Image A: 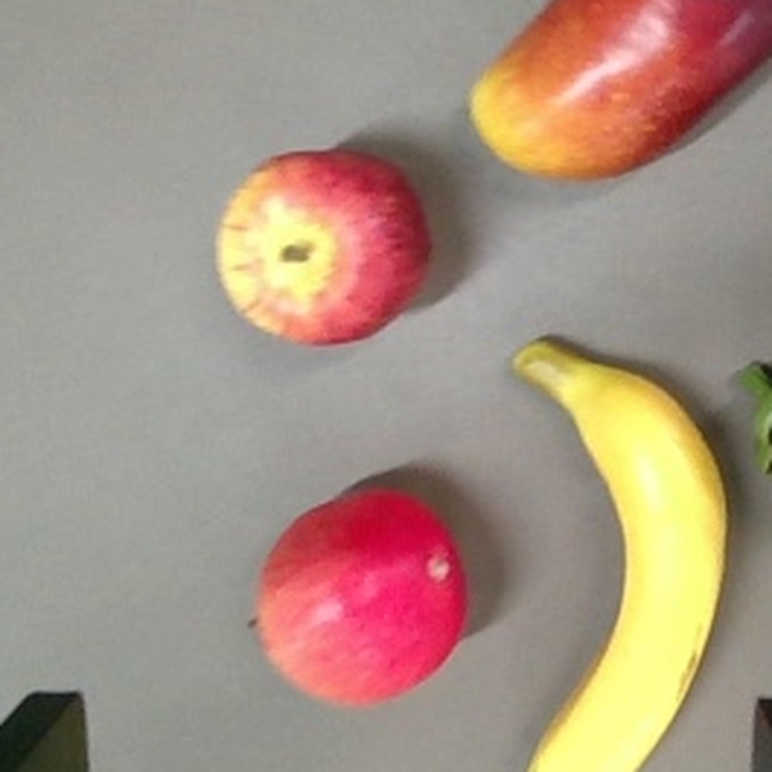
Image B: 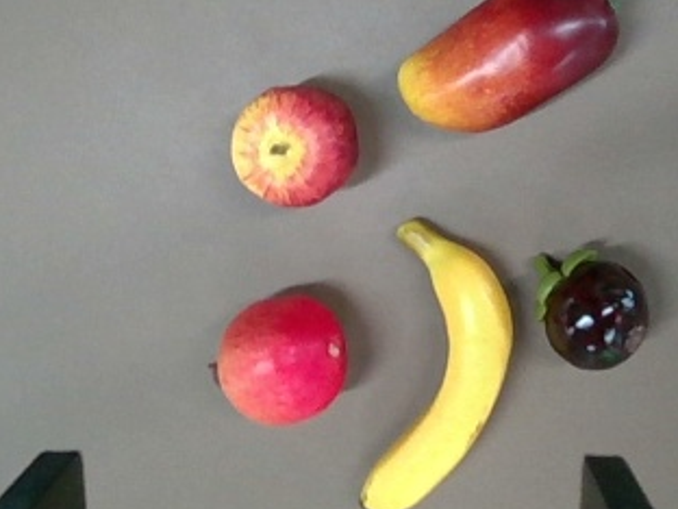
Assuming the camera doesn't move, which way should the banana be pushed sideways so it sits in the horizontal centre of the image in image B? left
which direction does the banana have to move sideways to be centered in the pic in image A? left
